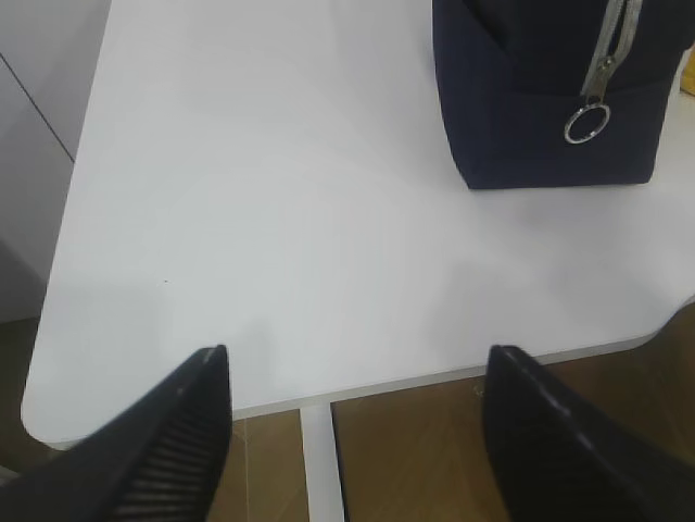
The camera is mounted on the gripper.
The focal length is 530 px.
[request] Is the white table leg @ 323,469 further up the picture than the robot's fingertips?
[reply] no
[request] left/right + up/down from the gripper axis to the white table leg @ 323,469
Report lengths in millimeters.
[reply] left 20 millimetres, down 195 millimetres
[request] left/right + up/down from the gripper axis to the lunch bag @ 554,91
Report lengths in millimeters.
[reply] right 117 millimetres, up 42 millimetres
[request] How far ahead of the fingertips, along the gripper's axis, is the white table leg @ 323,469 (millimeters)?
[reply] around 177 millimetres
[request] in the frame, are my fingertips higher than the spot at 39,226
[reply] no
